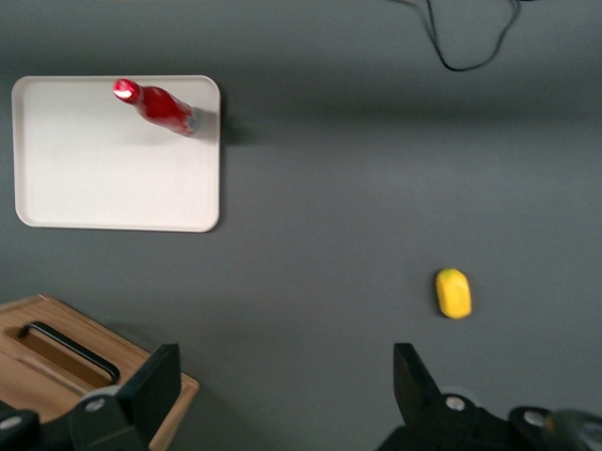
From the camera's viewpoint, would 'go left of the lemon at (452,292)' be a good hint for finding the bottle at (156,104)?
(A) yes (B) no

(A) yes

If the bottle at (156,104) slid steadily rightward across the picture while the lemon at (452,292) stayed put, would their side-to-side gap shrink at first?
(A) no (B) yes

(B) yes

